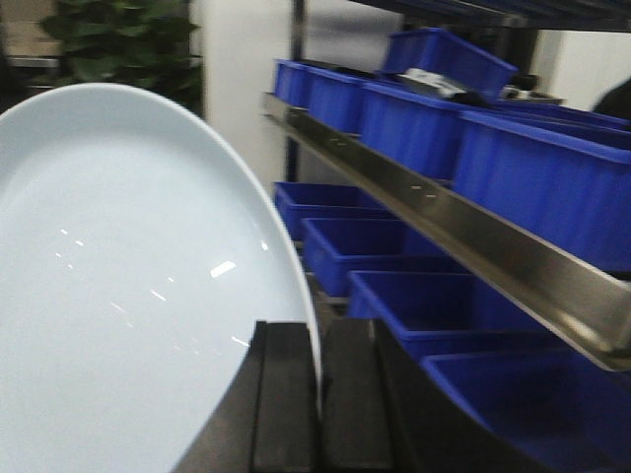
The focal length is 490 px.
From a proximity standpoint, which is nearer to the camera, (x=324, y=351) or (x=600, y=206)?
(x=324, y=351)

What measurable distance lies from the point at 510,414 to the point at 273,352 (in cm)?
125.6

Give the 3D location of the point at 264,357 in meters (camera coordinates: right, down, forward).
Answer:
(-0.010, 0.027, 0.095)

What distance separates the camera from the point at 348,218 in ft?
5.940

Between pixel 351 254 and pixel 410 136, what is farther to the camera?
pixel 351 254

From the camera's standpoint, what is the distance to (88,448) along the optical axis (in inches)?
6.84

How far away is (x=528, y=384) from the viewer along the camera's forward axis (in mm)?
1183

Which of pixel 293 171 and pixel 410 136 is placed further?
pixel 293 171

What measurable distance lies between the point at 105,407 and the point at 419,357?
102.4 centimetres

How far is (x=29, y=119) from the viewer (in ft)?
0.623

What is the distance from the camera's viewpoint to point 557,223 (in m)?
0.727

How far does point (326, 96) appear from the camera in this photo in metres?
1.484

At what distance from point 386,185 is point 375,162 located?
7.3cm

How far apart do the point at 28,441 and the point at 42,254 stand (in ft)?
0.221

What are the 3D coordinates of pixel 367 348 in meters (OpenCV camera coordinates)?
(0.010, 0.026, 0.099)

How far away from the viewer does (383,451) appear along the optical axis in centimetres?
7.5

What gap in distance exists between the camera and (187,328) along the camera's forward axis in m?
0.174

